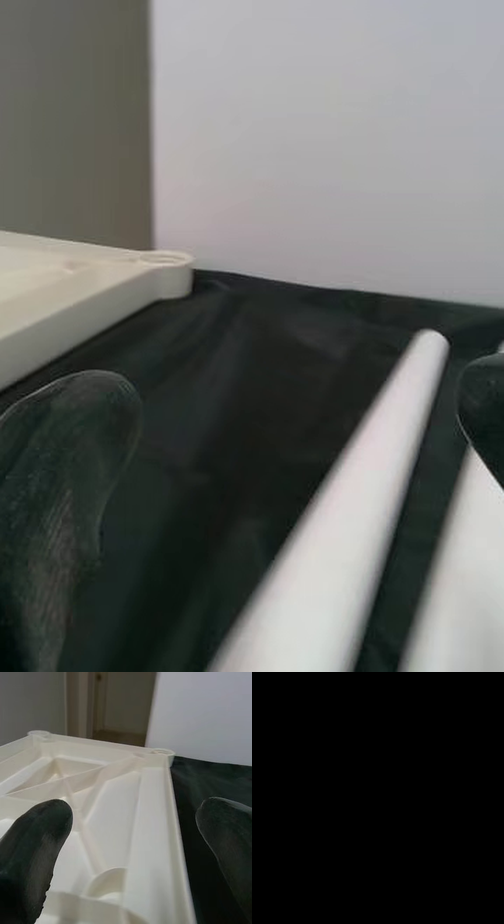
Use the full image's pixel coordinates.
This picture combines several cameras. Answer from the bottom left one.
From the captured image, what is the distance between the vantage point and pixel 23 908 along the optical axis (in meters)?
0.06

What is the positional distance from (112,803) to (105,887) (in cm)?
16.7

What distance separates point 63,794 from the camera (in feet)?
1.07

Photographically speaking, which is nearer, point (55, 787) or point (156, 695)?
point (55, 787)

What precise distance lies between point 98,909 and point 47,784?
22.6 cm

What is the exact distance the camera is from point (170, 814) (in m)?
0.28

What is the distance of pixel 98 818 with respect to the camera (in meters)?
0.28

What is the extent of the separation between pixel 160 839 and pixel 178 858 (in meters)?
0.03

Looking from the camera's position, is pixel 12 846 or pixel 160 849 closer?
pixel 12 846

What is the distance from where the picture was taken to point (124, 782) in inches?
15.57

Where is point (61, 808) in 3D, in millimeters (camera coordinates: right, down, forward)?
(-28, 5, 90)

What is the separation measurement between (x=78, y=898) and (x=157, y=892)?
61mm

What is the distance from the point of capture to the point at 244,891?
0.226 feet

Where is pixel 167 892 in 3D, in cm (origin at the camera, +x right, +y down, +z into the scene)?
(3.3, 7.5, 17.0)

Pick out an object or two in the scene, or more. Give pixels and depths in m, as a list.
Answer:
- ribbed underside (105, 792): 0.351 m

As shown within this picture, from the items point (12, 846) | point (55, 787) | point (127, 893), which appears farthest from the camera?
point (55, 787)

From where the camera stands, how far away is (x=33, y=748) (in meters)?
0.47

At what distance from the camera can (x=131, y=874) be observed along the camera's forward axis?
0.18 m
